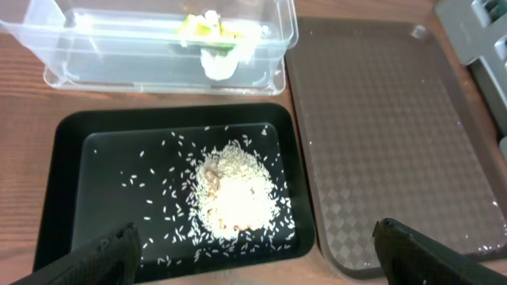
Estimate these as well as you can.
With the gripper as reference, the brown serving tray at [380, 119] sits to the right.
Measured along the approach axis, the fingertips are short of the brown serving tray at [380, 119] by 301 mm.
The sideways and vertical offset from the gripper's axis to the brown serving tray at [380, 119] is 193 mm to the right and 69 mm down.
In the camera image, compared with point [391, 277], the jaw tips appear higher.
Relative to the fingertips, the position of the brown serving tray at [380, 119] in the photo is higher.
